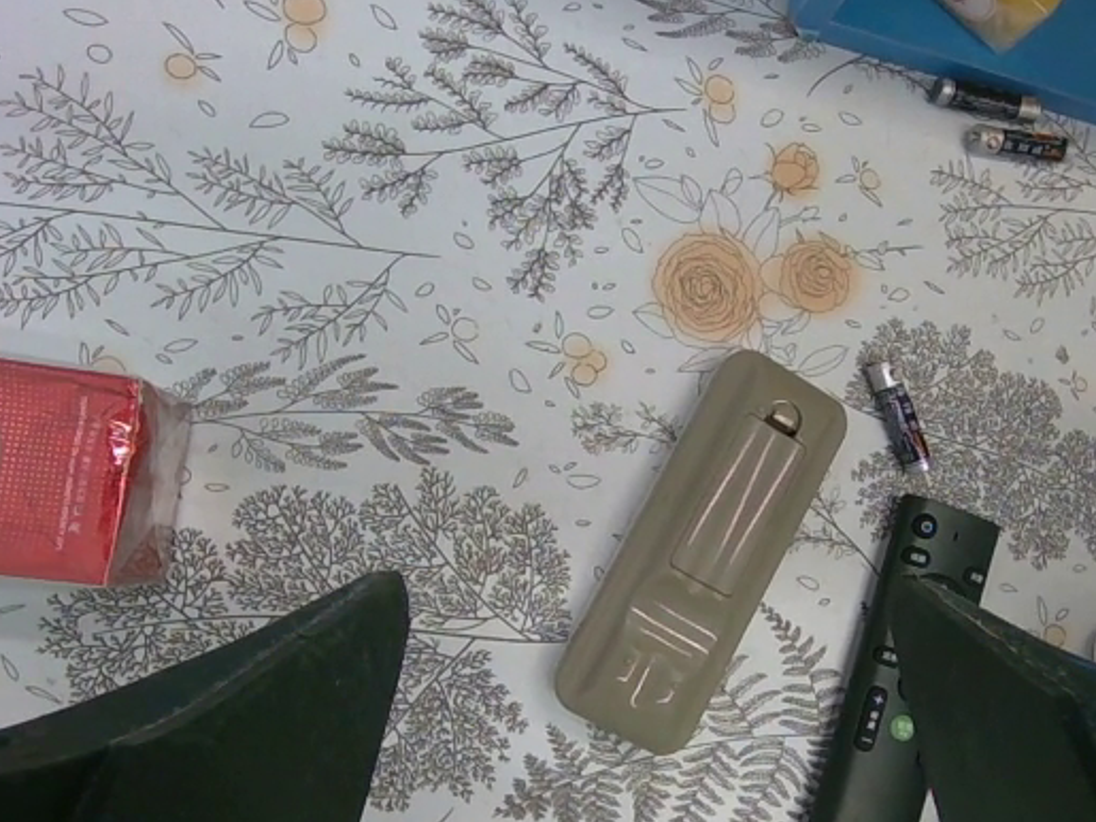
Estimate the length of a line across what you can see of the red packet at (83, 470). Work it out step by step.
Real span ~ 5.3 cm
Opposite edges: (72, 580), (94, 372)
Span in pixels = sqrt((94 - 72)**2 + (580 - 372)**2) = 209 px
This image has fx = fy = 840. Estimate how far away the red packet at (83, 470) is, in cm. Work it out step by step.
Distance = focal length * real span / span in pixels = 840 * 5.3 / 209 = 21.3 cm
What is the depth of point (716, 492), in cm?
26.6
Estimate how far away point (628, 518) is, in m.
0.28
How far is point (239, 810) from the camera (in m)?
0.09
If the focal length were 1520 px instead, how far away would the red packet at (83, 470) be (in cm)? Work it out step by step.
Distance = focal length * real span / span in pixels = 1520 * 5.3 / 209 = 38.5 cm
